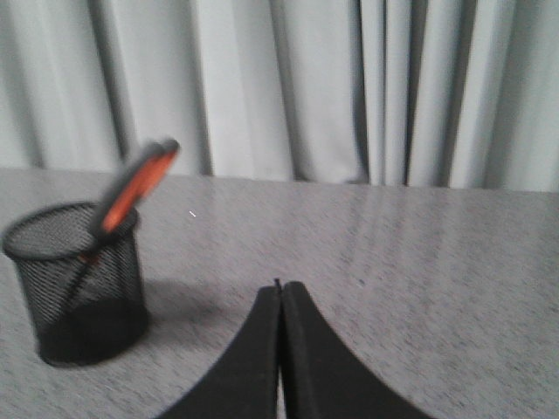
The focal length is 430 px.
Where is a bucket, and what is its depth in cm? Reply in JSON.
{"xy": [81, 285], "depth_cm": 28.3}
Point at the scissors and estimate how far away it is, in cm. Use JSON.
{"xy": [133, 188], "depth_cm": 24.3}
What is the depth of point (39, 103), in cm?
71.5
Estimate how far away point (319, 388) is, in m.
0.07
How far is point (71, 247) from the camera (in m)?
0.35
